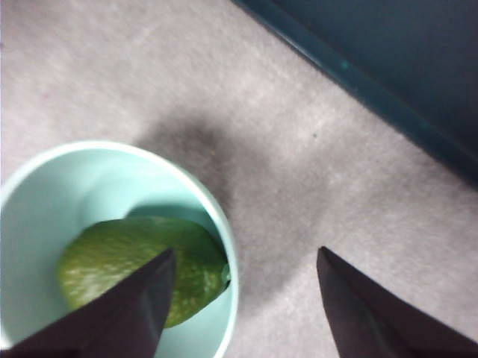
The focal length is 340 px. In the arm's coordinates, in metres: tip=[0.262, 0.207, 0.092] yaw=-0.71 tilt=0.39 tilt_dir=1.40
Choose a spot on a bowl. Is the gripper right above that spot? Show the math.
Bowl: pixel (80, 184)
Going straight down, the gripper lands at: (271, 226)
Gap right in the image: about -0.098 m
Gap up in the image: about 0.023 m
Image right, in the arm's axes = (cos(yaw), sin(yaw)) = (cos(-0.71), sin(-0.71)) = (0.758, -0.652)
Image up, in the arm's axes = (-sin(yaw), cos(yaw)) = (0.652, 0.758)
Move = gap right * image right + gap up * image up = -0.098 * (0.758, -0.652) + 0.023 * (0.652, 0.758) = (-0.059, 0.081) m
New position = tip + move = (0.262, 0.207) + (-0.059, 0.081) = (0.203, 0.288) m
Length of the move = sqrt((-0.059)^2 + 0.081^2) = 0.100 m
Lined up (within 0.02 m)? 0.100 >= 0.02, so no
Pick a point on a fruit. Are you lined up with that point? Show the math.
Fruit: pixel (113, 247)
Going straight down, the gripper lands at: (271, 226)
Gap right in the image: about -0.068 m
Gap up in the image: about -0.006 m
Image right, in the arm's axes = (cos(yaw), sin(yaw)) = (cos(-0.71), sin(-0.71)) = (0.758, -0.652)
Image up, in the arm's axes = (-sin(yaw), cos(yaw)) = (0.652, 0.758)
Move = gap right * image right + gap up * image up = -0.068 * (0.758, -0.652) + (-0.006) * (0.652, 0.758) = (-0.055, 0.040) m
New position = tip + move = (0.262, 0.207) + (-0.055, 0.040) = (0.207, 0.247) m
Length of the move = sqrt((-0.055)^2 + 0.040^2) = 0.068 m
Lined up (within 0.02 m)? 0.068 >= 0.02, so no
